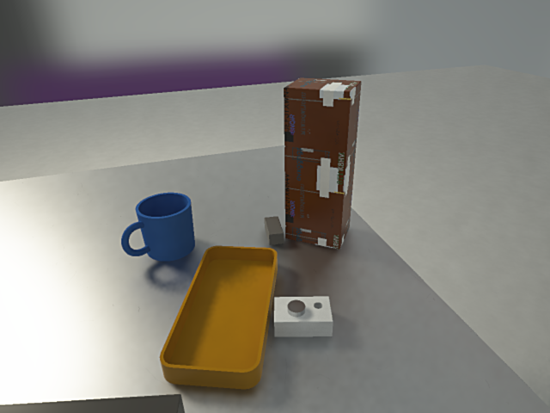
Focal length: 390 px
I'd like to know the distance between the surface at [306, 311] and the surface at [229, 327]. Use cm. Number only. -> 9
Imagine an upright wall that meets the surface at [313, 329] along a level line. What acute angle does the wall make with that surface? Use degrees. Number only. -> 0
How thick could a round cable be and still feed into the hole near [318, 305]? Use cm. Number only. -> 1
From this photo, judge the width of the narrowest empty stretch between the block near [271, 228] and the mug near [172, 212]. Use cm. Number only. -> 11
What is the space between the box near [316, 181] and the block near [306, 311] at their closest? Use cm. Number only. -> 13
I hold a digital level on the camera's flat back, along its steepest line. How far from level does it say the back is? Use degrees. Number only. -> 61
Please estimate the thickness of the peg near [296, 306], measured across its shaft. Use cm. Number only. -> 2
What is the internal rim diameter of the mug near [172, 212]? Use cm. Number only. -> 7
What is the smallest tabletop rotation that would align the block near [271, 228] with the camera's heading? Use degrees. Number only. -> 9
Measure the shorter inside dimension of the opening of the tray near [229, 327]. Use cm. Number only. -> 9
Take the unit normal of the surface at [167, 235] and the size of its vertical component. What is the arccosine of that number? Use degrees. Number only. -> 88
